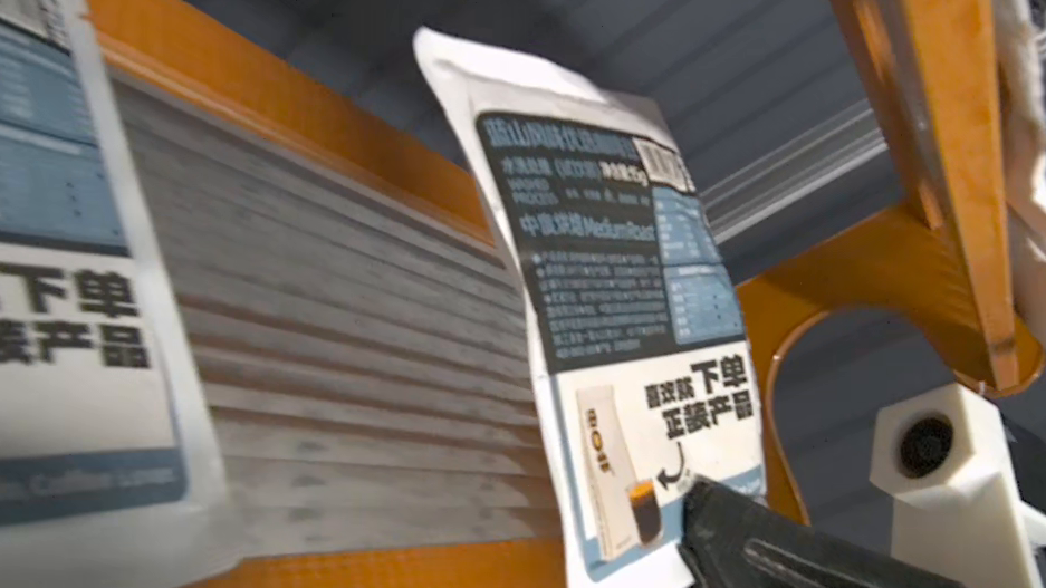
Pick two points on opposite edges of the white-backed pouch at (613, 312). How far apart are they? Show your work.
Physical size ≈ 11.7 cm
Edge pixels: (544, 61), (689, 583)
Size in the image = √((689 − 544)² + (583 − 61)²) = 542 px
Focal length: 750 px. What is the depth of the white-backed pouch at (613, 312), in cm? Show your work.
Distance from the camera = focal length × physical size ÷ size in the image = 750 × 11.7 ÷ 542 = 16.2 cm
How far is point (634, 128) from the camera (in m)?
0.193
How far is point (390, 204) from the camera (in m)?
0.225
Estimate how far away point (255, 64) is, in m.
0.190
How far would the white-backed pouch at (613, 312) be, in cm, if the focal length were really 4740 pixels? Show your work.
Distance from the camera = focal length × physical size ÷ size in the image = 4740 × 11.7 ÷ 542 = 102.3 cm
